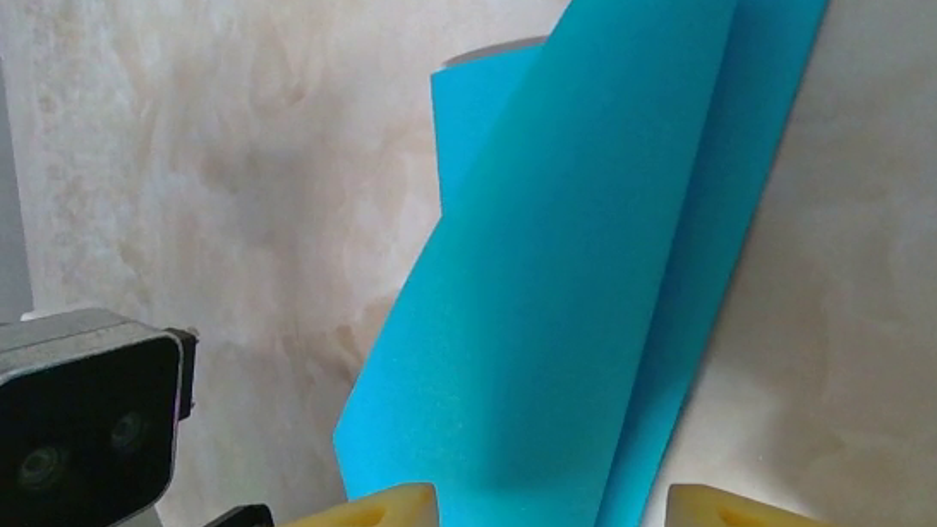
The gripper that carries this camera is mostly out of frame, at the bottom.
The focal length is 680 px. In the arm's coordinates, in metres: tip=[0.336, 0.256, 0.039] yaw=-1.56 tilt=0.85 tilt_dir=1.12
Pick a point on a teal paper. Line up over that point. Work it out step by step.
Teal paper: at (498, 385)
Spot straight below the gripper: (660, 466)
Error right in the picture ≈ -0.014 m
Error up in the picture ≈ 0.016 m
Picture right, in the arm's axes = (cos(yaw), sin(yaw)) = (cos(-1.56), sin(-1.56)) = (0.011, -1.000)
Picture up, in the arm's axes = (-sin(yaw), cos(yaw)) = (1.000, 0.011)
Move = error right × picture right + error up × picture up = -0.014 × (0.011, -1.000) + 0.016 × (1.000, 0.011) = (0.016, 0.014) m
New position = tip + move = (0.336, 0.256) + (0.016, 0.014) = (0.352, 0.270) m
Length of the move = √(0.016² + 0.014²) = 0.021 m
Lined up before the move (within 0.02 m)? 0.021 ≥ 0.02, so no
